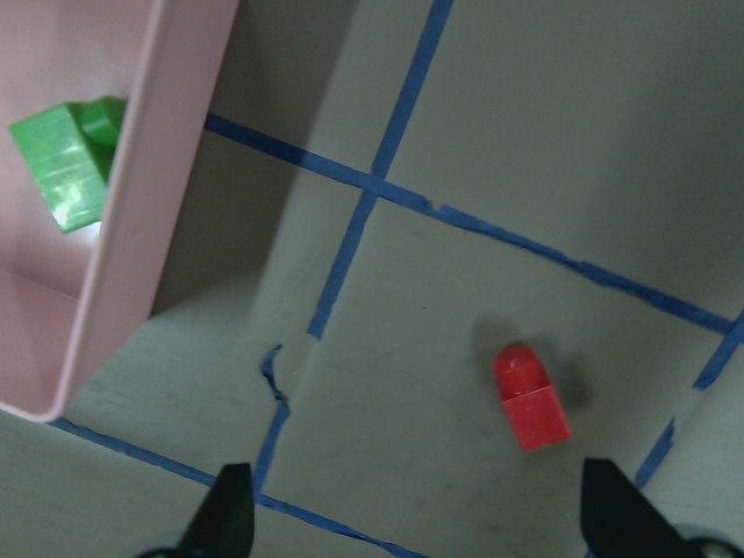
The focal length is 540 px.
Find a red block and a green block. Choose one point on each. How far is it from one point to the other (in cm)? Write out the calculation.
Red block: pixel (530, 401), depth ≈ 30.7 cm
Green block: pixel (65, 142), depth ≈ 28.3 cm
Difference in the image plane ≈ 29.0 cm
Depth difference = 30.7 - 28.3 = 2.4 cm
Total distance = √(difference in the image plane² + depth difference²) = √(29.0² + 2.4²) = 29.1 cm
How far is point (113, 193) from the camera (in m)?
0.220
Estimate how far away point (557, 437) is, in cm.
31.0
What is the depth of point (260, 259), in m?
0.330
